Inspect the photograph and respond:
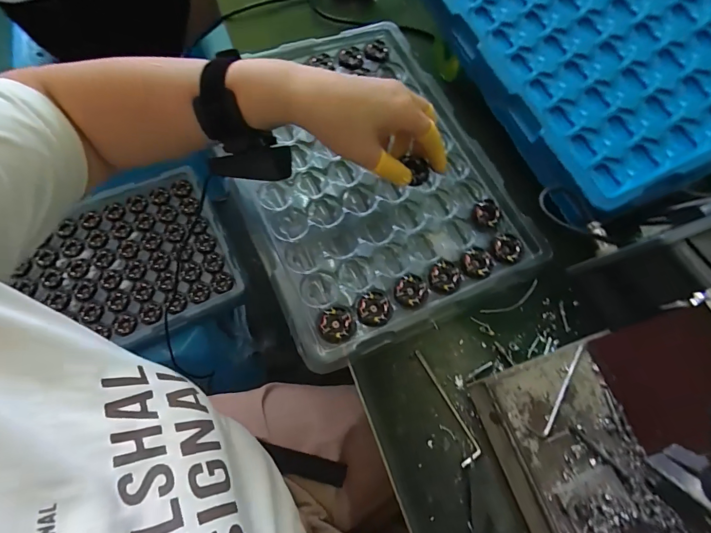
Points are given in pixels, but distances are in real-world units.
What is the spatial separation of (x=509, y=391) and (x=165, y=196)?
630mm

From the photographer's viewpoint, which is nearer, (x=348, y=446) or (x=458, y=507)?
(x=458, y=507)

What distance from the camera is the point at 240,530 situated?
0.235 meters

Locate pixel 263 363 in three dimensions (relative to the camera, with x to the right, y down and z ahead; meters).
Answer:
(-0.217, 0.229, 0.902)

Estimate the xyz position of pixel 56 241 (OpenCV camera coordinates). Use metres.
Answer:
(-0.488, -0.040, 0.625)

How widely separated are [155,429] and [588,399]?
32.3cm

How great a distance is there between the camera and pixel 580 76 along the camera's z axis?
15.64 inches

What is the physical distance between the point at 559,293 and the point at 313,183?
11.28 inches

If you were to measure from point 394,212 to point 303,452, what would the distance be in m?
0.298

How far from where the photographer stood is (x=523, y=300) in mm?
395

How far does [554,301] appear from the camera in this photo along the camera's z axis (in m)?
0.397

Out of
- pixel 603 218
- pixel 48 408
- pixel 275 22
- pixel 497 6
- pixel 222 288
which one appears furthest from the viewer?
pixel 222 288

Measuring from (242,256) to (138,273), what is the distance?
64.0 centimetres

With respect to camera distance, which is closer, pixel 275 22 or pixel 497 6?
pixel 497 6

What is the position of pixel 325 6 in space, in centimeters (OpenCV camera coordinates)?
(-4.4, -37.6, 55.3)

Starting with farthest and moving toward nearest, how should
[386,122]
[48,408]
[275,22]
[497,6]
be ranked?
[275,22] → [497,6] → [386,122] → [48,408]

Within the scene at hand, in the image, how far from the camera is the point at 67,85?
0.290 meters

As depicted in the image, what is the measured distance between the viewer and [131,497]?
20.6 centimetres

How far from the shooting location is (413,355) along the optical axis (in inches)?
14.23

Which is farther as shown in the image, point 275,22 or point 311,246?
point 275,22

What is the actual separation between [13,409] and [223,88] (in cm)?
23.3

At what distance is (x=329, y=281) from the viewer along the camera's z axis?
37.6cm

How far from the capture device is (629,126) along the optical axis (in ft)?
1.229
